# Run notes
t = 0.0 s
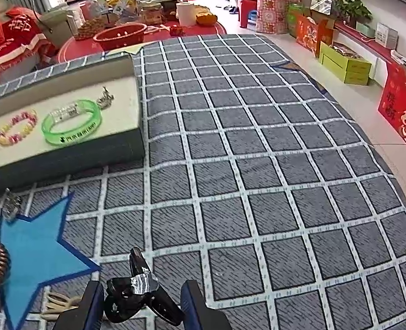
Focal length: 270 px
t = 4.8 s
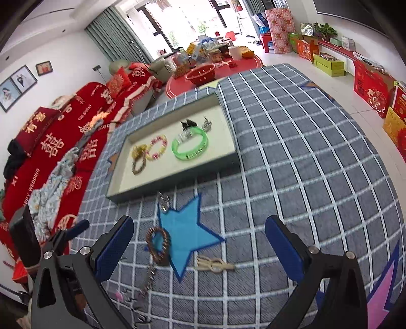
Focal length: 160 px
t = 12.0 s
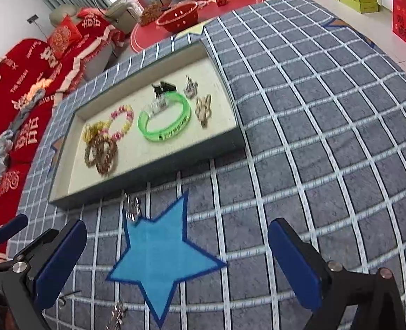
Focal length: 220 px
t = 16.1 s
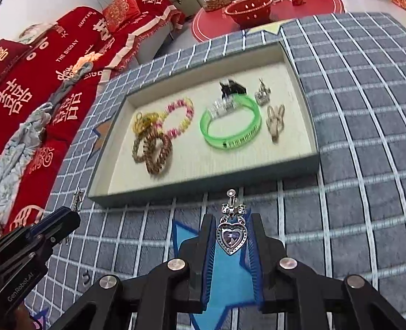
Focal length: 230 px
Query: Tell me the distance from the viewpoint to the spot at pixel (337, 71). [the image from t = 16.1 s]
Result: About 249 mm.
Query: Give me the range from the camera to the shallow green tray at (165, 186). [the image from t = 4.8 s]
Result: About 272 mm.
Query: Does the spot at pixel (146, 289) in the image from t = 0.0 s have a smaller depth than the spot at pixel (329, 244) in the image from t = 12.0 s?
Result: Yes.
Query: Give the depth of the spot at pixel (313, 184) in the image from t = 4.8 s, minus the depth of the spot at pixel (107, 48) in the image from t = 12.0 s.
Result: -1595 mm.
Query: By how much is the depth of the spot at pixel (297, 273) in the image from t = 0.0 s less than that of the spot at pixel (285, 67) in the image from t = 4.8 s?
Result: 181 mm.
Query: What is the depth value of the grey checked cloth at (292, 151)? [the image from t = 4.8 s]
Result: About 210 mm.
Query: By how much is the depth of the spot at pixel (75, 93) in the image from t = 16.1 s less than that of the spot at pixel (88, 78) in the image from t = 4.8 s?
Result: 738 mm.
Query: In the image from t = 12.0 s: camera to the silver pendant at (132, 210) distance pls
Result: About 235 mm.
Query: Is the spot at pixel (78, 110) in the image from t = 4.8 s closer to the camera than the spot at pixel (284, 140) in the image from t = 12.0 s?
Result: No.
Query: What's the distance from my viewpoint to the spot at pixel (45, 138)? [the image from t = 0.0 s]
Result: About 285 mm.
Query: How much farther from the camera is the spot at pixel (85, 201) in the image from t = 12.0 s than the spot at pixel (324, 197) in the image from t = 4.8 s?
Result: 112 mm.
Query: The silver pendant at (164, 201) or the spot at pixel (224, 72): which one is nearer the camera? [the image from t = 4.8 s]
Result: The silver pendant at (164, 201).
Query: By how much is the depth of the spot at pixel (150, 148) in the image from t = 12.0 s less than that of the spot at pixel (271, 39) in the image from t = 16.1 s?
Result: 86 mm.
